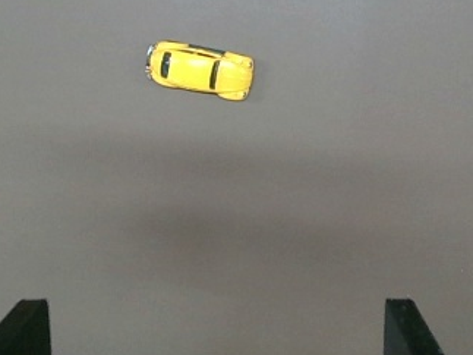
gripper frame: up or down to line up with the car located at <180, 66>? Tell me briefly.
It's up.

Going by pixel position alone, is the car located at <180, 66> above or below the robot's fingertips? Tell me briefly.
In the image, the car located at <180, 66> is above the robot's fingertips.

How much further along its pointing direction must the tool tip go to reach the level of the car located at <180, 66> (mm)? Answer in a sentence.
The approach depth from the fingertips to the car located at <180, 66> is about 406 mm.

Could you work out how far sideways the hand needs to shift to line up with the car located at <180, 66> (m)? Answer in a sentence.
Centering the tool tip on the car located at <180, 66> calls for a sideways translation of 0.064 m to the left.

